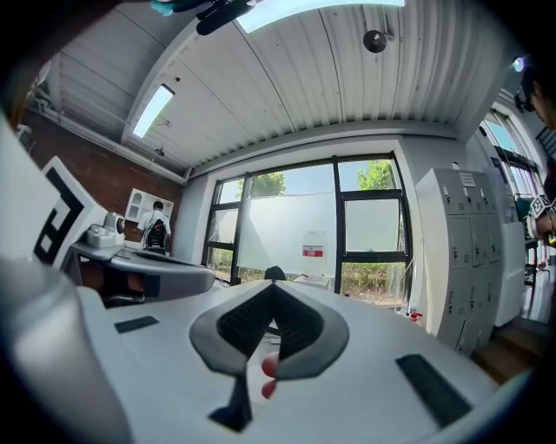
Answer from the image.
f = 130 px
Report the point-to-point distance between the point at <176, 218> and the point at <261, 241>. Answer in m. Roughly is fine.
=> 2.6 m.
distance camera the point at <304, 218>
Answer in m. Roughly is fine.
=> 1.9 m.
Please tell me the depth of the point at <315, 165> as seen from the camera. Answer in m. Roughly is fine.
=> 2.0 m.
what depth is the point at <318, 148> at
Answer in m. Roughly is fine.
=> 1.7 m.
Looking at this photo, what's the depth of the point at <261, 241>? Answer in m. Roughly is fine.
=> 2.1 m.
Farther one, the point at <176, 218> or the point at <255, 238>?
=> The point at <176, 218>.
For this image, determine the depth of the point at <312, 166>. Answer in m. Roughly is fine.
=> 2.0 m.
